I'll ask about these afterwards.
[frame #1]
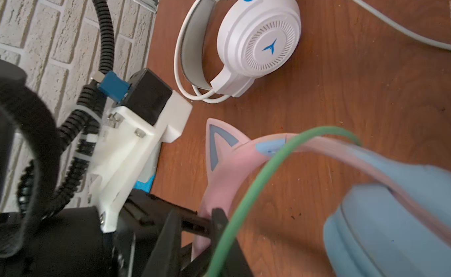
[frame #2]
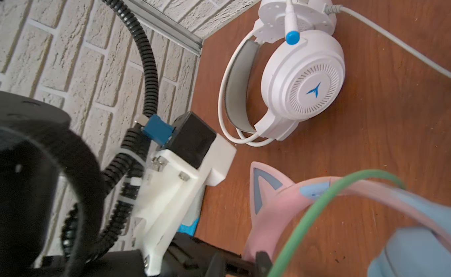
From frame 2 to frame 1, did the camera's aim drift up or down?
Down
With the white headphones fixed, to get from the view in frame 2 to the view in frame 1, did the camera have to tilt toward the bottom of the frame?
Yes
